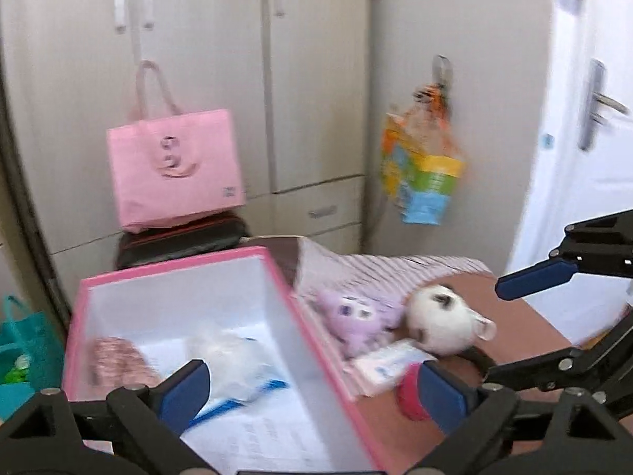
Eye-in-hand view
The real width of the purple plush seen at (356, 319) is roughly 8.4 cm.
In this image, the depth of the purple plush seen at (356, 319) is roughly 43.3 cm.
